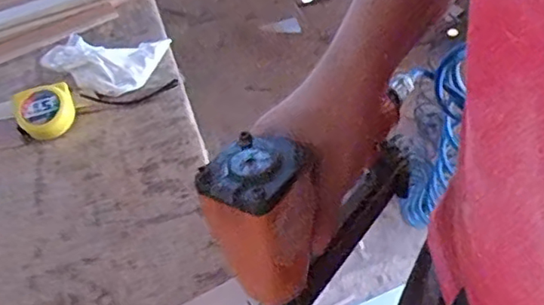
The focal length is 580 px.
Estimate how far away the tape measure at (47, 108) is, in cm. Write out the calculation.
Endpoints: (15, 120), (75, 105)
True size ≈ 7.5 cm
Size in pixels = √((75 - 15)² + (120 - 105)²) = 62 px
Distance = focal length · true size / size in pixels = 580 · 7.5 / 62 = 70.2 cm
